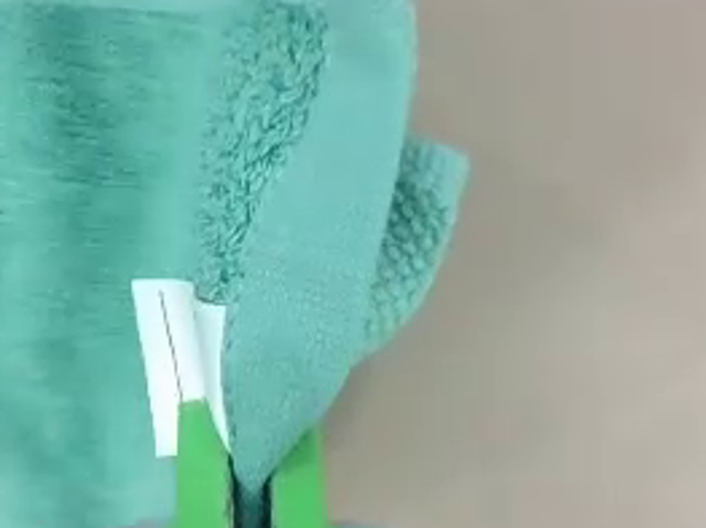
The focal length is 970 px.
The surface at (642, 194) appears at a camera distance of 10.9 inches.
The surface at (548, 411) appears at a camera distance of 11.4 inches.
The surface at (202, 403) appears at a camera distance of 5.3 inches.
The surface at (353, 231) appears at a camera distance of 5.0 inches.
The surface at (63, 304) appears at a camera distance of 9.4 inches.
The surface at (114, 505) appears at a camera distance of 10.2 inches.
